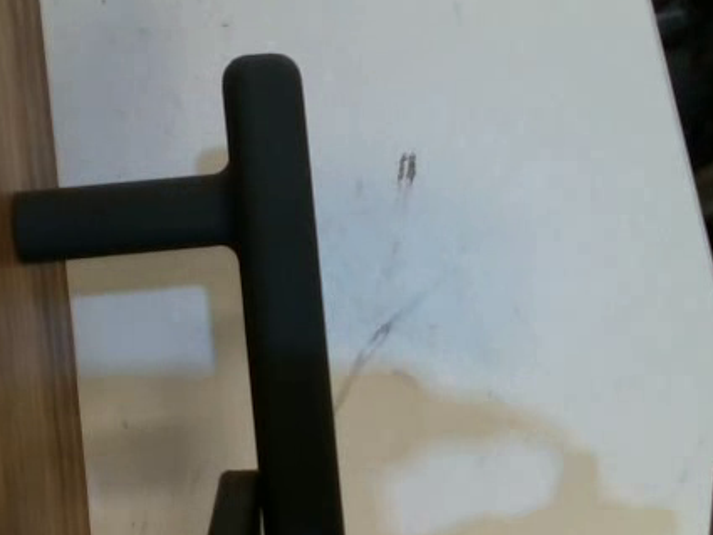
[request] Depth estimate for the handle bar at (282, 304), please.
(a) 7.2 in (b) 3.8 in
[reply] (a)
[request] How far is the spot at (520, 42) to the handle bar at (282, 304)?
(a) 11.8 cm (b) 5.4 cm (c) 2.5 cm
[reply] (a)
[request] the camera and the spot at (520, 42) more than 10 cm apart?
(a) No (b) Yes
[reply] (b)
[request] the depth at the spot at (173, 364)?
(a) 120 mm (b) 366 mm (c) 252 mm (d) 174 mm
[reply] (c)
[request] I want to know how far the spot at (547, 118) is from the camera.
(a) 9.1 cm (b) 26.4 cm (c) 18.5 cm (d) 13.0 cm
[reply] (b)
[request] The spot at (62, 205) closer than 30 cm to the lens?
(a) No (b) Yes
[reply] (b)
